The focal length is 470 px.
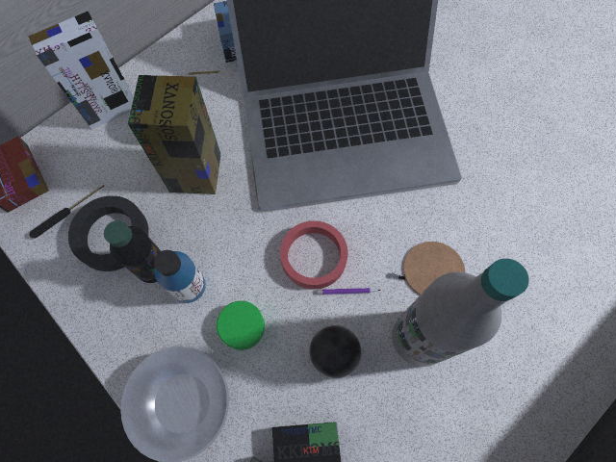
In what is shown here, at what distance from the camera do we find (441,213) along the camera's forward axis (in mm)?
718

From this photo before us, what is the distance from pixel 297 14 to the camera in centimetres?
70.0

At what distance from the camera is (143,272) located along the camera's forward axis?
2.066 ft

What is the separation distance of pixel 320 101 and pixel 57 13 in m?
0.539

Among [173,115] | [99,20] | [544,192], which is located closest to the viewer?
[173,115]

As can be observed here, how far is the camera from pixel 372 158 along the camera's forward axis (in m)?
0.739

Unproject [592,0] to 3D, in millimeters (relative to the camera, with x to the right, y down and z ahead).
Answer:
(506, -412, 871)

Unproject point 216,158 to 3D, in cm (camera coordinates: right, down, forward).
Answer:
(-14.2, -11.2, 71.9)

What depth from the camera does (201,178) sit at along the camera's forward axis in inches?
26.75

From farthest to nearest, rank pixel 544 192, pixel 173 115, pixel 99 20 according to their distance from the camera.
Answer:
pixel 99 20
pixel 544 192
pixel 173 115

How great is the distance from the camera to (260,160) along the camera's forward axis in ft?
2.418

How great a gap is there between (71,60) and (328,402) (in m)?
0.586

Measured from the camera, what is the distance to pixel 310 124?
76.0cm

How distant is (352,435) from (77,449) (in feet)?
2.851

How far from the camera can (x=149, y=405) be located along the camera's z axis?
60.7 cm

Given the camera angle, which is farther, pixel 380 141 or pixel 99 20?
pixel 99 20

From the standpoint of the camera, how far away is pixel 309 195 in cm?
71.5

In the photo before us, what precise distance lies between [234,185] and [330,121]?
18.6cm

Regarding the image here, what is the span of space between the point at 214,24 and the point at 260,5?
206mm

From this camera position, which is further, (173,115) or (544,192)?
(544,192)

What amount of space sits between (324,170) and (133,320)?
0.358 m

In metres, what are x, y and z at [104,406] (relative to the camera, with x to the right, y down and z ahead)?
(-0.518, 0.447, 1.175)
